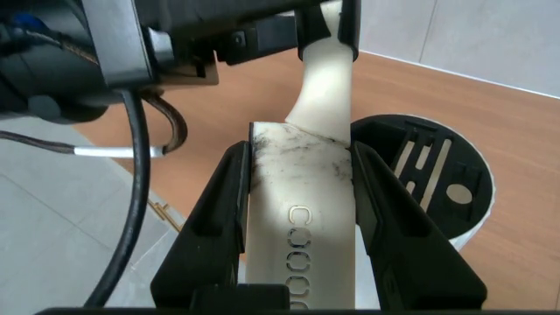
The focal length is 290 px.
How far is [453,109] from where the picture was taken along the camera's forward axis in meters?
0.58

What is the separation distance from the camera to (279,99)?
2.337ft

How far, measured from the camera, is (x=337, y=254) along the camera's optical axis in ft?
0.35

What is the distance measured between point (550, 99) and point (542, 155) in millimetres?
137

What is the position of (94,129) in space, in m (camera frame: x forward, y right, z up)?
(0.737, -0.475, 0.076)

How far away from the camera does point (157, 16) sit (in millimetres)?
115

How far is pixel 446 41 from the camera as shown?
1.948 feet

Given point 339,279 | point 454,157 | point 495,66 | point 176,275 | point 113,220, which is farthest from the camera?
point 113,220

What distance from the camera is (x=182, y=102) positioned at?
767 millimetres

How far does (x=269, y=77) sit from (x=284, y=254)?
733 mm

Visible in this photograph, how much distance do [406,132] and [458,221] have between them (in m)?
0.09

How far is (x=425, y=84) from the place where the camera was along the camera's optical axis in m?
0.64

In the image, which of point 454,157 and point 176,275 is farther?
point 454,157

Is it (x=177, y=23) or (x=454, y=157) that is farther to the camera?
(x=454, y=157)

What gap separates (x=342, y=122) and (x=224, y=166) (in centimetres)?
5.6

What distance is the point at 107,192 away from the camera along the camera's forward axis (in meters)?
1.04

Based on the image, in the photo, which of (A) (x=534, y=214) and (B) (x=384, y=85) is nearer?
(A) (x=534, y=214)

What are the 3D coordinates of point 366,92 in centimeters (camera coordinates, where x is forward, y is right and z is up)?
(66.0, 20.5, 15.3)

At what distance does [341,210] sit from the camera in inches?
4.49

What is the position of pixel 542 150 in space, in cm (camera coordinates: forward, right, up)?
(49.0, 46.0, 1.3)

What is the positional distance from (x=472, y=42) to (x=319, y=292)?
657 millimetres

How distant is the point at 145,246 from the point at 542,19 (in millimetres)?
1422

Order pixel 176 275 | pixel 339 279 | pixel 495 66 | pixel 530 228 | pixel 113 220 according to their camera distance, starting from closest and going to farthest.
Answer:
pixel 176 275 < pixel 339 279 < pixel 530 228 < pixel 495 66 < pixel 113 220
